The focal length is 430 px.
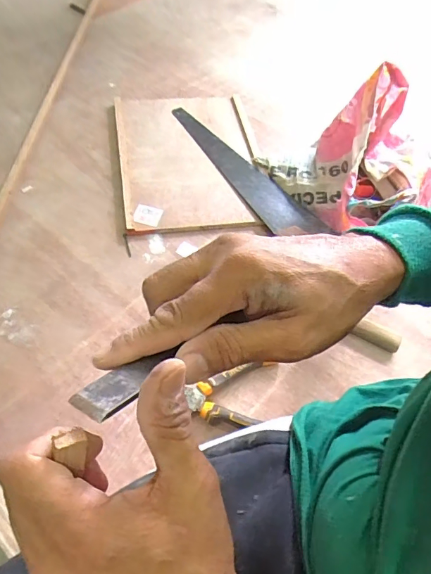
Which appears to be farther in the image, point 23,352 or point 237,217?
point 237,217

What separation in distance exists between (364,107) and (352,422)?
21.01 inches

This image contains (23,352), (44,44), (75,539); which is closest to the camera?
(75,539)

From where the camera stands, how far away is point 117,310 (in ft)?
2.169

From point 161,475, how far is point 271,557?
0.766 ft

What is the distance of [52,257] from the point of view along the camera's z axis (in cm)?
71.9

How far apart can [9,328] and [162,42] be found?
0.845 metres

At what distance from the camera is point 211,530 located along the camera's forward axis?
0.215m

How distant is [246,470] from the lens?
408 mm

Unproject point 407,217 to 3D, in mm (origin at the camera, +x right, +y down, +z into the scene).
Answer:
(138, -50, 309)

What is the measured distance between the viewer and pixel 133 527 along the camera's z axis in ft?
0.644

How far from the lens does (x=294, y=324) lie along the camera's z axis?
0.234m

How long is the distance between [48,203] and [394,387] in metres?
0.640

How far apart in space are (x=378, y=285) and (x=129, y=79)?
953mm

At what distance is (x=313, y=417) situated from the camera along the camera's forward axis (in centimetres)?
44.6

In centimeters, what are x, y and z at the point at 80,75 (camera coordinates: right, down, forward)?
(-32.2, -50.6, 102.6)

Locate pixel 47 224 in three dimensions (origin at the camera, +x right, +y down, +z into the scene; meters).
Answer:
(-0.293, -0.110, 0.749)

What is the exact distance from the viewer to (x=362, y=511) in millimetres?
326

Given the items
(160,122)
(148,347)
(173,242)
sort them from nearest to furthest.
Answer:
1. (148,347)
2. (173,242)
3. (160,122)

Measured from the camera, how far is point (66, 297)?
2.198 feet

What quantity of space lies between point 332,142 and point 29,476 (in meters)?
0.756

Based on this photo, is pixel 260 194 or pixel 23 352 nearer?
pixel 23 352

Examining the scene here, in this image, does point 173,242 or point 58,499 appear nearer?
point 58,499
